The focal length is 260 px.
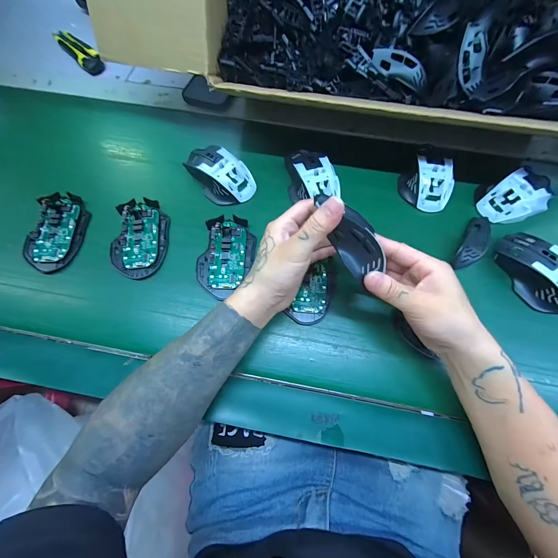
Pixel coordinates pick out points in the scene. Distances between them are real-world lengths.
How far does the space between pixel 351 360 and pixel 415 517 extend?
23.9 cm

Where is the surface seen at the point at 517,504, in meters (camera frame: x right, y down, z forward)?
(0.217, 0.205, 0.241)

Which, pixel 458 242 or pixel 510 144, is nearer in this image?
pixel 458 242

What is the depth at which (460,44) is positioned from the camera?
0.339m

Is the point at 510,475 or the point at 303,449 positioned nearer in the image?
the point at 510,475

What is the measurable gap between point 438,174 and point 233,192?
29.3 centimetres

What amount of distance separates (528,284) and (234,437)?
0.465m

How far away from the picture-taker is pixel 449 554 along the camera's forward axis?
364 mm

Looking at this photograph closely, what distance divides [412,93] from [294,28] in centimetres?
17.3

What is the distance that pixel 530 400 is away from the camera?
0.762ft

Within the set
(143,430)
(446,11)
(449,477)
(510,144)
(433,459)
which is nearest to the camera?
(143,430)

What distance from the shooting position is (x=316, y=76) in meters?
0.355

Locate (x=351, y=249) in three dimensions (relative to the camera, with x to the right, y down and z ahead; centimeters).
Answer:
(6.7, -2.7, 24.6)

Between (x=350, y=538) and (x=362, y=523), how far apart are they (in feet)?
0.075

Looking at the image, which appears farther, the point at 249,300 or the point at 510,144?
the point at 510,144

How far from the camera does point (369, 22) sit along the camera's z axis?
0.352 m

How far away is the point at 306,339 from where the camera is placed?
0.327 metres

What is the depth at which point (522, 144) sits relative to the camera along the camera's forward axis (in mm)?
444

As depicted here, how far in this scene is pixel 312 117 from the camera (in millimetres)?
452

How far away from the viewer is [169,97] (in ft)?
1.560

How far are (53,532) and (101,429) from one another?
0.064m

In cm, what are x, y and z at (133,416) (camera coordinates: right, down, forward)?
(-12.8, 12.1, 23.3)

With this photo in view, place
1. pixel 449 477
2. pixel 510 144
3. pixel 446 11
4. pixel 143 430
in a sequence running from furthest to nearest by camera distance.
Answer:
pixel 510 144 > pixel 449 477 > pixel 446 11 > pixel 143 430
